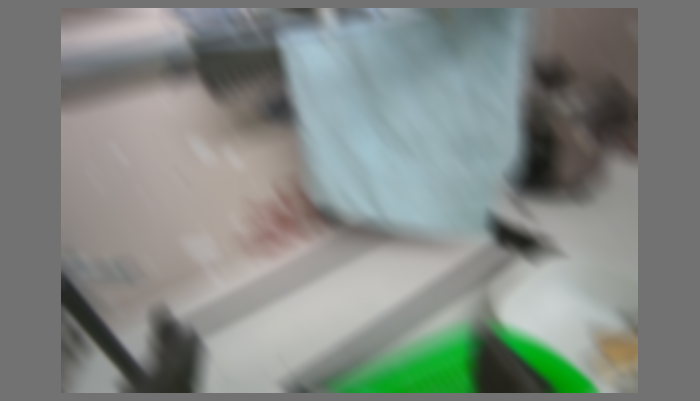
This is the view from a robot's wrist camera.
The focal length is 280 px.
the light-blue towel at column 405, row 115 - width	0.303m
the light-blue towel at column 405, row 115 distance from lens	0.399m
